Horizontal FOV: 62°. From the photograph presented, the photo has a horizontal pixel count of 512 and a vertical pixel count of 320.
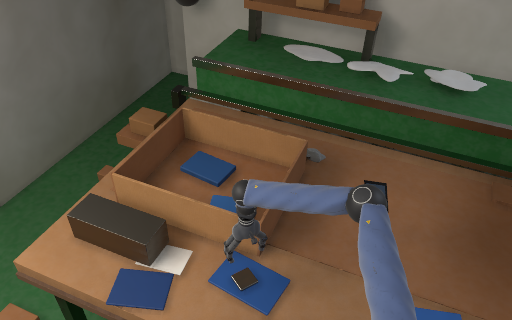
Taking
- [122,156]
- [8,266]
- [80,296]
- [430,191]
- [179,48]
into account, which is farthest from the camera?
[179,48]

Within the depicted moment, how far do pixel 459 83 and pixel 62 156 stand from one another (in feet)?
10.201

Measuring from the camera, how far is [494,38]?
9.288ft

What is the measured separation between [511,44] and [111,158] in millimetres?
3123

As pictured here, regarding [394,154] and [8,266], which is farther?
[8,266]

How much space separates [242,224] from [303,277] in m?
0.469

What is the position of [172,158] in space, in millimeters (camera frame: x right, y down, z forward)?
(-482, -9, 2468)

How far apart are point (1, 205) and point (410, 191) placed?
2867 mm

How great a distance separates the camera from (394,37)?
10.114 feet

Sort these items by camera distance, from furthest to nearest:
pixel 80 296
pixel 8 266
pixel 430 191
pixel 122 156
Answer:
pixel 122 156
pixel 8 266
pixel 430 191
pixel 80 296

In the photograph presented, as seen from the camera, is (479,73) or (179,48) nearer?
(479,73)

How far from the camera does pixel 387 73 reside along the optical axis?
2.775 m

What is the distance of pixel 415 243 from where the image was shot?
79.65 inches

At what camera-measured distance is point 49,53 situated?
10.553ft

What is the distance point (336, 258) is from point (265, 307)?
416 millimetres

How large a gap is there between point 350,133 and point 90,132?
242.4cm

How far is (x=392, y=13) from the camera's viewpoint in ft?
9.821

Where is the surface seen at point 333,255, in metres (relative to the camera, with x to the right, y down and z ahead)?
(0.354, 0.437, 1.955)

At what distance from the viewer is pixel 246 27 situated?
11.498ft

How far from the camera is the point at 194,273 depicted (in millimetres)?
1869

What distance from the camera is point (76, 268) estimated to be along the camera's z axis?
1.873 metres

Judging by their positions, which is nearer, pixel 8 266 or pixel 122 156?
pixel 8 266

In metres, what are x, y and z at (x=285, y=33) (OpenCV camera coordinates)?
(0.234, -1.005, 3.399)
